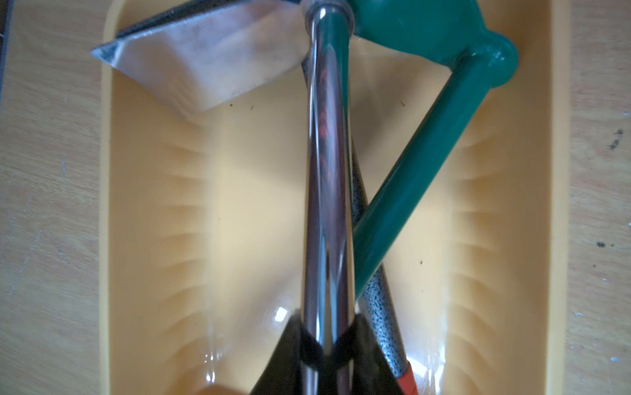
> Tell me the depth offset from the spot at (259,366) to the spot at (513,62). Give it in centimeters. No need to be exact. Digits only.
-9
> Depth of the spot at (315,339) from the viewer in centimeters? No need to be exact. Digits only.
7
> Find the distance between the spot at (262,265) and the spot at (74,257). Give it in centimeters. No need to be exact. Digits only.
21
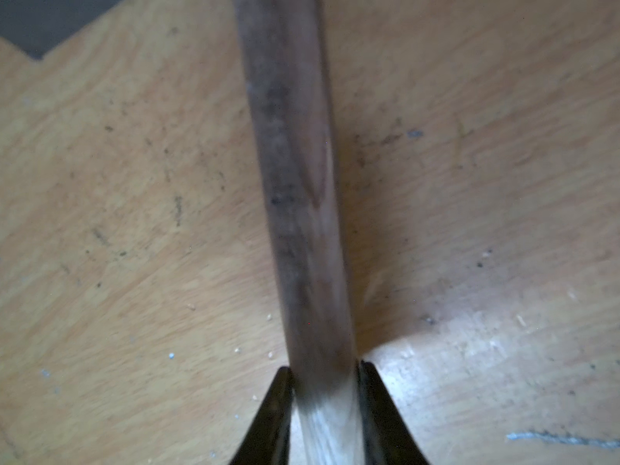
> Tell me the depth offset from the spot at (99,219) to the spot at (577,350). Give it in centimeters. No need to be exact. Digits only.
-4
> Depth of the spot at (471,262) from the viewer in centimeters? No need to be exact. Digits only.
9
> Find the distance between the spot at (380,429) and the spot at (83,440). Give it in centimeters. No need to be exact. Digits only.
19
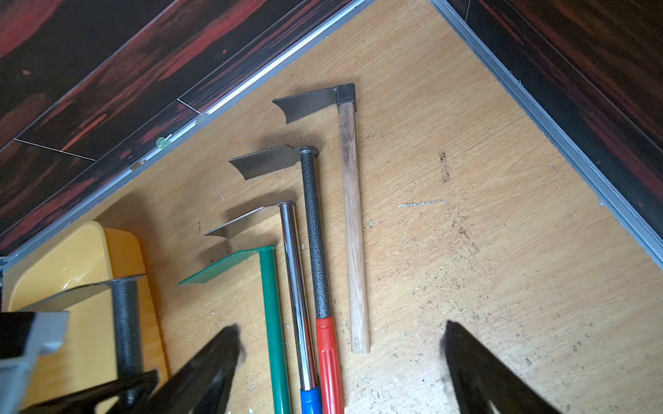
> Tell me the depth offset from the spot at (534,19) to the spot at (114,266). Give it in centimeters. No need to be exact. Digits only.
8
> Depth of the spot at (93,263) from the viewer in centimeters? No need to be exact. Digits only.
47
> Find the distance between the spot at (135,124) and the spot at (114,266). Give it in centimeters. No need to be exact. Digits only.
26
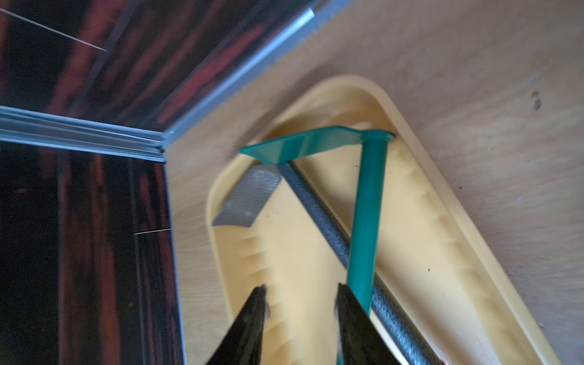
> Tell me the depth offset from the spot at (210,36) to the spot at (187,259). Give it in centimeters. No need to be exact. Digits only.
10
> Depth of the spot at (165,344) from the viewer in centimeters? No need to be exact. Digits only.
45
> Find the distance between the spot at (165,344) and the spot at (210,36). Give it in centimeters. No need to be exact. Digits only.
58
